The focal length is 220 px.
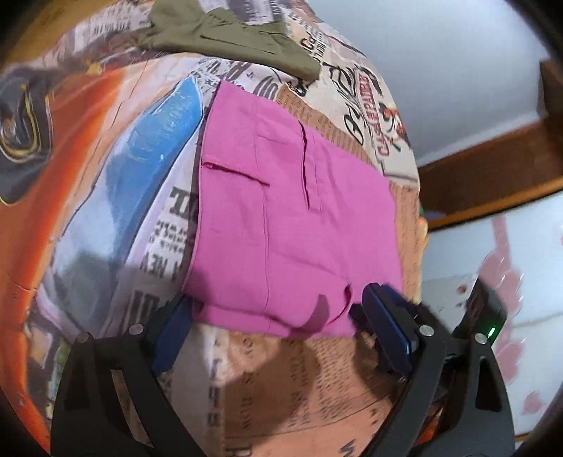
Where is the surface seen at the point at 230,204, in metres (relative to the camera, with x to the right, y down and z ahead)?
(-0.030, -0.013, 0.120)

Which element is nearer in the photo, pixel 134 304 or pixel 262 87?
pixel 134 304

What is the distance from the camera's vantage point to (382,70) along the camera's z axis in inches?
45.56

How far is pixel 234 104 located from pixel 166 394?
0.206 meters

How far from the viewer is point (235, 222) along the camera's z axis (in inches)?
4.58

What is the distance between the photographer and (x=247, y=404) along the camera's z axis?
89 mm

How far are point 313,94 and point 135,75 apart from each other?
27.2 cm

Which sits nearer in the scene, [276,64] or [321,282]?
[321,282]

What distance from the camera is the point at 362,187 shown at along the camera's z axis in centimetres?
28.3

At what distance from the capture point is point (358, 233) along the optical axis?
0.229m

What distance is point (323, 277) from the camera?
15.0 cm

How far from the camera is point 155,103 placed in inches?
5.41

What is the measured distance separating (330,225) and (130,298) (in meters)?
0.163

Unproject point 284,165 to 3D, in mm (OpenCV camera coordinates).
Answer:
(2, -50, 174)

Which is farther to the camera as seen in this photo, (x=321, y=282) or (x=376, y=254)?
(x=376, y=254)

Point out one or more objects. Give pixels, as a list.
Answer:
- olive garment (225,39)

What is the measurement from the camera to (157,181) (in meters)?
0.113

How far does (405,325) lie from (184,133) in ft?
0.587
